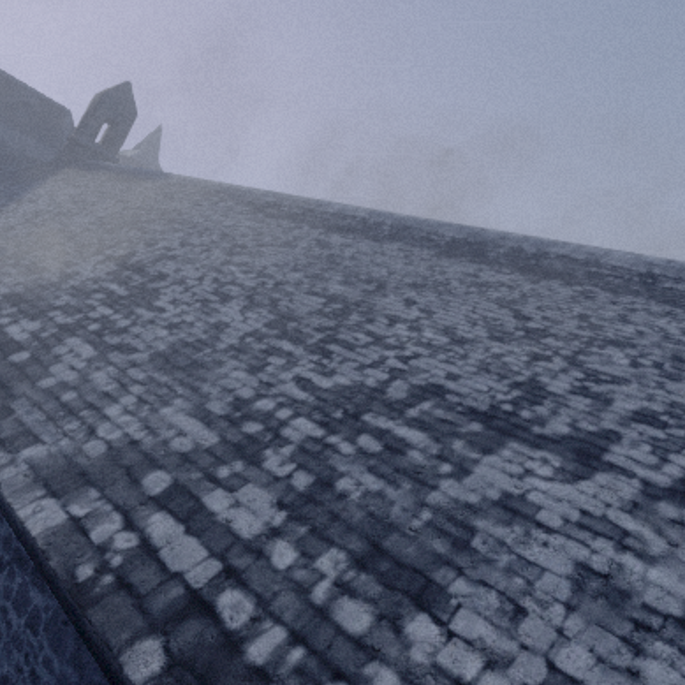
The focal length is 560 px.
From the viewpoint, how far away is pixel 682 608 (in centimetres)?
402

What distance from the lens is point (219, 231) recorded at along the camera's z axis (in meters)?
14.3

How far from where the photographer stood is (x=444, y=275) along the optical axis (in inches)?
404

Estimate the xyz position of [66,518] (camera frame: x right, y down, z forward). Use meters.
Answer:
(-2.60, 1.64, 5.99)

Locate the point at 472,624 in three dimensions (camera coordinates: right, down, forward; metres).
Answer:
(0.97, 2.01, 4.26)

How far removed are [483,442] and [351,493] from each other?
1476 millimetres

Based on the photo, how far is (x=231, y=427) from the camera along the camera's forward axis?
6888 millimetres

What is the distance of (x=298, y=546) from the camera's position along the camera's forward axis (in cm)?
517

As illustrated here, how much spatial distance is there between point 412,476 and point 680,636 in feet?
8.23

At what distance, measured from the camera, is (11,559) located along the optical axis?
636 cm

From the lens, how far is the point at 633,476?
17.0ft

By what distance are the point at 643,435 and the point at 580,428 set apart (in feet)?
2.05

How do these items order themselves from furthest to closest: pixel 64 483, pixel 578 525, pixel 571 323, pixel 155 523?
1. pixel 571 323
2. pixel 64 483
3. pixel 155 523
4. pixel 578 525

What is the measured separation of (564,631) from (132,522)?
3.93 metres

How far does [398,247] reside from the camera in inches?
473

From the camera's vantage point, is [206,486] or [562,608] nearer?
[562,608]

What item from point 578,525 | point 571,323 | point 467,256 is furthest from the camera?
point 467,256

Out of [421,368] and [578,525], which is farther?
[421,368]

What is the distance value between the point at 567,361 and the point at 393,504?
3.21 m

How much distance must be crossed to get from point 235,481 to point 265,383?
187cm

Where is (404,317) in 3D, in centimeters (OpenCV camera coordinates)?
(102, -42, 888)

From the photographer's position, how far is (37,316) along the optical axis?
10643 millimetres
